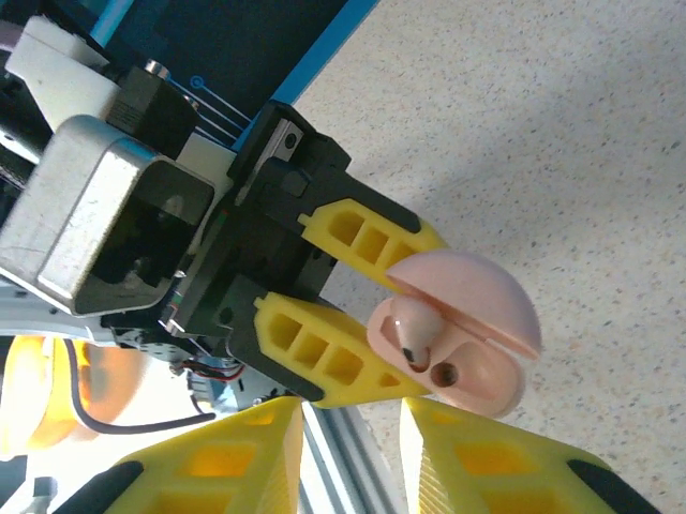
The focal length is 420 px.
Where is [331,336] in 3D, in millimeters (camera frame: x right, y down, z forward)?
(-4, 24, 136)

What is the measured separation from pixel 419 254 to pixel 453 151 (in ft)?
0.95

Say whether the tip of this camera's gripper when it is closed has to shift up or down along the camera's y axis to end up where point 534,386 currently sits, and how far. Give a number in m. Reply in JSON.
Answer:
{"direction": "down", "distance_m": 0.048}

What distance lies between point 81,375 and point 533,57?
760 millimetres

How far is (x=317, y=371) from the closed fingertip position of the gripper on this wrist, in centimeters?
4.3

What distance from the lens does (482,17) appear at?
0.41m

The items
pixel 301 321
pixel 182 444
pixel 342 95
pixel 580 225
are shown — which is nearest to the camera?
pixel 182 444

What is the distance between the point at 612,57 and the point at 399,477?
1.167 feet

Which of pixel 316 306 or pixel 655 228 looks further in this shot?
pixel 655 228

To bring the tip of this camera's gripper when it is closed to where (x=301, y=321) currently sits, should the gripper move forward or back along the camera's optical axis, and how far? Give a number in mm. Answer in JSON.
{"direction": "forward", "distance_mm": 45}

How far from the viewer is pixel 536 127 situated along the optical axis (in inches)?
13.18

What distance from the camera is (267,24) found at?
0.57 metres

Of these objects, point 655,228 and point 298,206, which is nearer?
point 298,206

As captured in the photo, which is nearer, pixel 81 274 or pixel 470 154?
pixel 81 274

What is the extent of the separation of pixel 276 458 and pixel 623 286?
0.27 m

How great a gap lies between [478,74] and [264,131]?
30.7 centimetres

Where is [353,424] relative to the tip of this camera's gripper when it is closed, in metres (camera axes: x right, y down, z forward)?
(0.006, 0.105, 0.264)

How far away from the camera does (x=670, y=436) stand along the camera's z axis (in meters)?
0.23

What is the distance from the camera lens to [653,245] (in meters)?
0.26

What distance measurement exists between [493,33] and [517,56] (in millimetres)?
43

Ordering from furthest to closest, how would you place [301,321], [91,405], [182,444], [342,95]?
[91,405] → [342,95] → [301,321] → [182,444]

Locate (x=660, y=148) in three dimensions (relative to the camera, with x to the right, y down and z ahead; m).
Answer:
(0.209, -0.075, 0.274)

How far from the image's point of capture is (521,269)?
0.31 m

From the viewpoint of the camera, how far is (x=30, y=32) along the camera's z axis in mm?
103

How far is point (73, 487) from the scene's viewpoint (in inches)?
23.86

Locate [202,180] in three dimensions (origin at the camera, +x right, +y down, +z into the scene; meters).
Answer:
(-0.039, -0.022, 0.115)

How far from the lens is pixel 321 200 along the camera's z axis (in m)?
0.14
